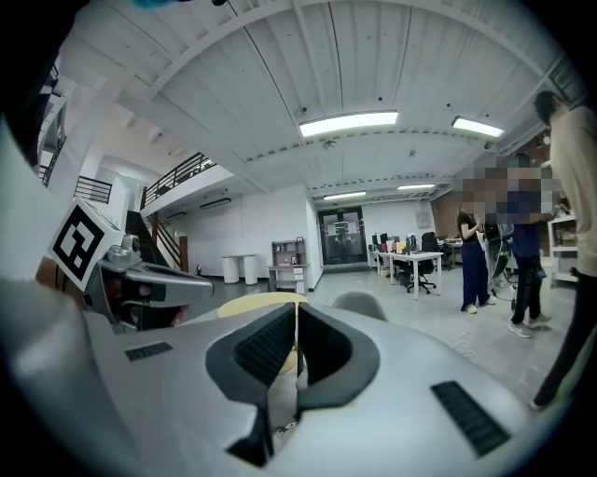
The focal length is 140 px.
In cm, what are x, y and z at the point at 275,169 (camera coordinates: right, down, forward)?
(-54.2, -146.3, 287.4)

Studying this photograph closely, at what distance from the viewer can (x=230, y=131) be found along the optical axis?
1689 mm

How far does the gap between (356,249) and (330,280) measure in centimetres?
165.5

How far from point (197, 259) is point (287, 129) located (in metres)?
4.851

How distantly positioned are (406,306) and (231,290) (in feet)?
10.608

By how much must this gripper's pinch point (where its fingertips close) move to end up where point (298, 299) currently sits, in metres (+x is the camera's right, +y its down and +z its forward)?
(-0.004, 0.400, 0.845)

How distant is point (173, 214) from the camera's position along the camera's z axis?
4.036 metres

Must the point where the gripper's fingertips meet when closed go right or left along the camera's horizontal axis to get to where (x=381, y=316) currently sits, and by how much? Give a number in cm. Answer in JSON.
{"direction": "right", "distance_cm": 45.2}

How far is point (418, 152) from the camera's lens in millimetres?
2164

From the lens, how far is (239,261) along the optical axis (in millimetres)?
3759

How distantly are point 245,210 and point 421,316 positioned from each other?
442.7cm

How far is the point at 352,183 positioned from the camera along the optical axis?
379.3cm

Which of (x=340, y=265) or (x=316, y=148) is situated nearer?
(x=316, y=148)

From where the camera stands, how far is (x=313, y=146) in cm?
215.8

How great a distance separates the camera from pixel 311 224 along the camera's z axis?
12.500ft

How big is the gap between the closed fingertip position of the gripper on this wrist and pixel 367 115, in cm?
187.9

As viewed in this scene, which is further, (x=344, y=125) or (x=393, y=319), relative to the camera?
(x=393, y=319)

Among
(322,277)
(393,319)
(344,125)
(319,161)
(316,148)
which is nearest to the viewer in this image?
(344,125)

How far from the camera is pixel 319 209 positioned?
514.2 centimetres

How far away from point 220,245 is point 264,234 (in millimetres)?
1600

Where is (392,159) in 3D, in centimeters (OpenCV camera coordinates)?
(203.7, -169.9, 257.7)

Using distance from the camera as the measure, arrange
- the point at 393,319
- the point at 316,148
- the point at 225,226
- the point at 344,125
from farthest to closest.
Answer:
the point at 225,226
the point at 316,148
the point at 393,319
the point at 344,125

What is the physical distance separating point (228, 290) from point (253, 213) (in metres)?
2.099

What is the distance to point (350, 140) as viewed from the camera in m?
2.001

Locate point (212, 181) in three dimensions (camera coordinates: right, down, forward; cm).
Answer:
(-196.4, -122.3, 271.6)

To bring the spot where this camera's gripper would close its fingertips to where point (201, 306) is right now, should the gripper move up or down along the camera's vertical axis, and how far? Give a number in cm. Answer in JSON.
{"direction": "down", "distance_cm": 101.9}

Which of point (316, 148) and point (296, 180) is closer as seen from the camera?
point (316, 148)
